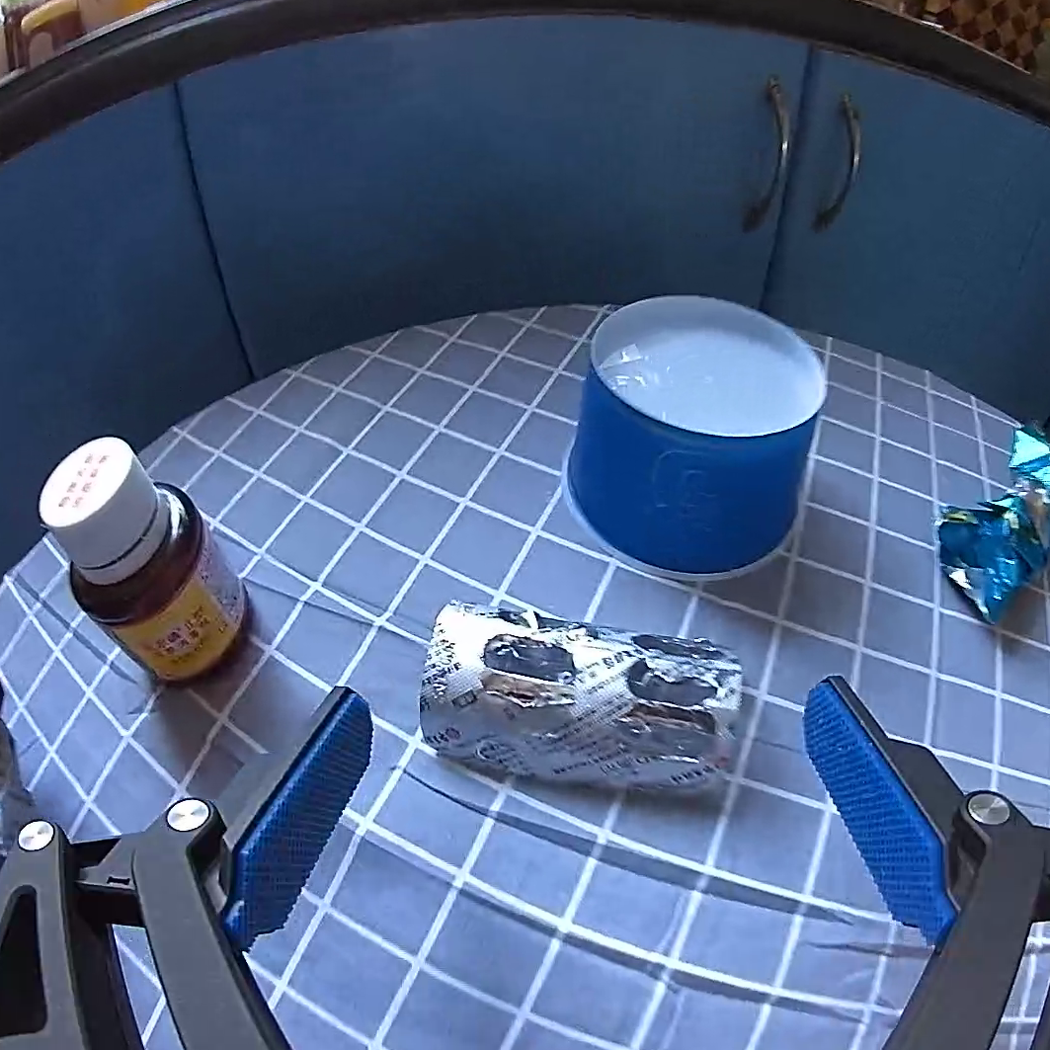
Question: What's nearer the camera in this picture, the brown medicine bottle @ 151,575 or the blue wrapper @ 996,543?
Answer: the brown medicine bottle

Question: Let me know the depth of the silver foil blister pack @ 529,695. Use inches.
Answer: approximately 5.3 inches

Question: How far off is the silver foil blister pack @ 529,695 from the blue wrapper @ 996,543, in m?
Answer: approximately 0.155 meters

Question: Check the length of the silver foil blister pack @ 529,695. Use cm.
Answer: approximately 7.4 centimeters

